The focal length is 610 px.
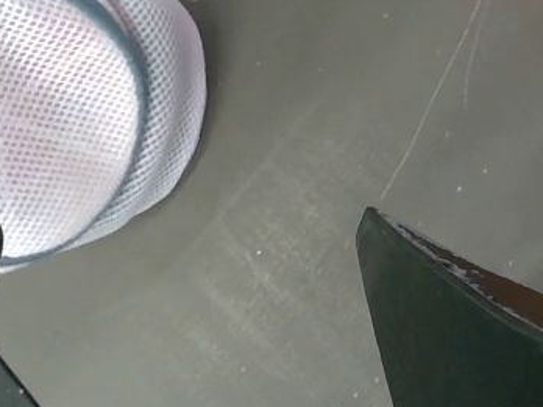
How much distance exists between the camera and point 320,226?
377 mm

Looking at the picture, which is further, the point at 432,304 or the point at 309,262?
the point at 309,262

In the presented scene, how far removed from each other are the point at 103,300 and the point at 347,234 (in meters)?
0.17

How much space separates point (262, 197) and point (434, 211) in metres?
0.10

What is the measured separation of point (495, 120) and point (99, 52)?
220 mm

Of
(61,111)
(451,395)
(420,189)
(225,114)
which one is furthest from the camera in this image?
(225,114)

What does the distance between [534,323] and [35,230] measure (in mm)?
279

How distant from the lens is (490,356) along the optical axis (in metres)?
0.09

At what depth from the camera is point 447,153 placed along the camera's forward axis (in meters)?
0.36

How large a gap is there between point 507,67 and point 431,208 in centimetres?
8.8

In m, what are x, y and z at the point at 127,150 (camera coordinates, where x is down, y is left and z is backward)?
(-0.030, 0.082, -0.337)

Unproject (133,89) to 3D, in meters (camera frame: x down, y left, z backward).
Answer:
(-0.062, 0.075, -0.322)

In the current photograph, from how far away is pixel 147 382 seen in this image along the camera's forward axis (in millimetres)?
408

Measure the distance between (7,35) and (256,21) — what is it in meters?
0.16

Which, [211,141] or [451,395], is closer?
[451,395]

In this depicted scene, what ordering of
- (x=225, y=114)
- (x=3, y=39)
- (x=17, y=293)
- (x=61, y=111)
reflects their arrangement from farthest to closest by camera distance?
1. (x=17, y=293)
2. (x=225, y=114)
3. (x=61, y=111)
4. (x=3, y=39)

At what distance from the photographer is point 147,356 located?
408 mm

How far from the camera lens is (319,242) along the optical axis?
37.8 centimetres

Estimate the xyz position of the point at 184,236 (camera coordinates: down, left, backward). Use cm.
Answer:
(2.1, 5.7, -39.8)

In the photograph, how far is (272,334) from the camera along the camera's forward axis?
1.270 ft

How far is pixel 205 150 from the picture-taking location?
39.2 centimetres

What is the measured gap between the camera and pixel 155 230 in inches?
15.86
